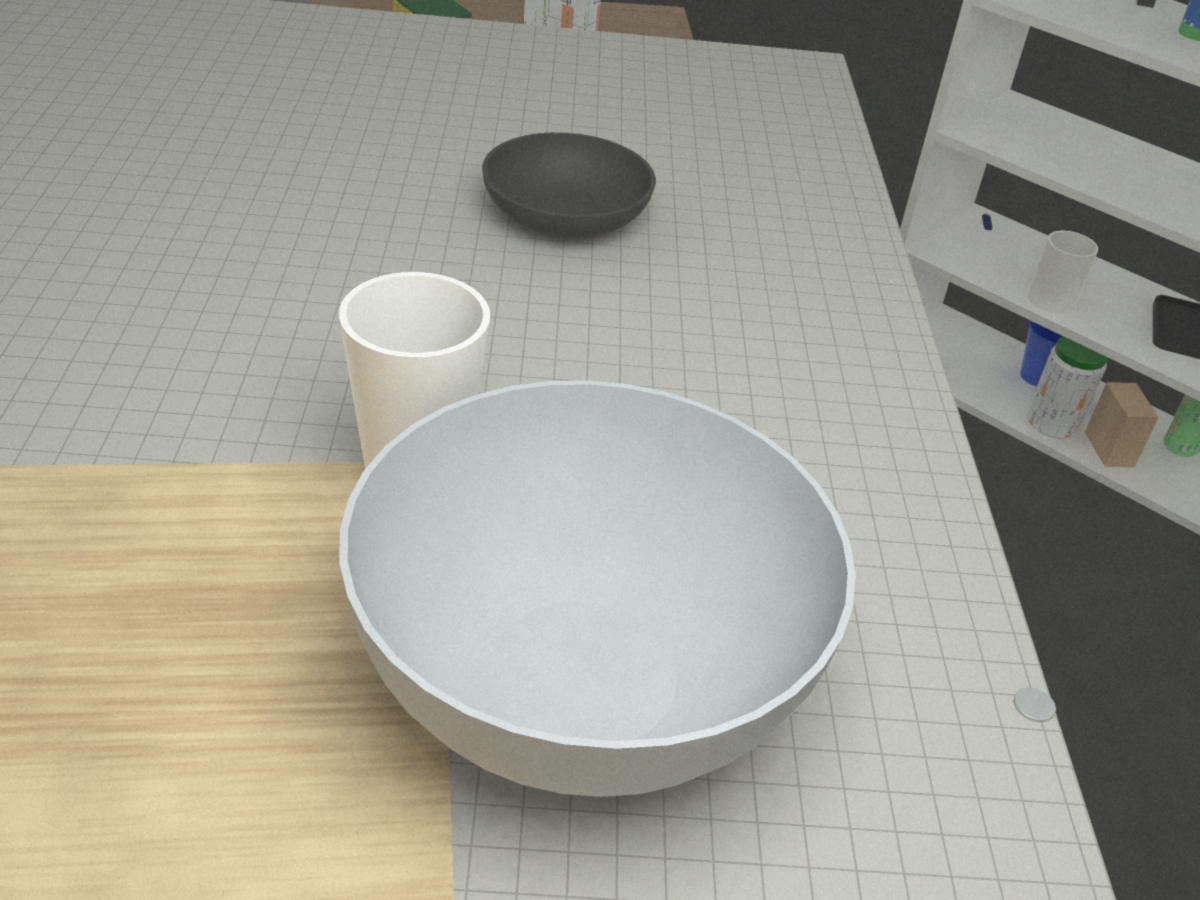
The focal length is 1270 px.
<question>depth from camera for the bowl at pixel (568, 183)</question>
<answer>Roughly 34.2 in</answer>
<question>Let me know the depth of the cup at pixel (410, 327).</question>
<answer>Roughly 23.7 in</answer>
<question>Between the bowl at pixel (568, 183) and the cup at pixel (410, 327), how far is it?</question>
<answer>Roughly 11.9 in</answer>
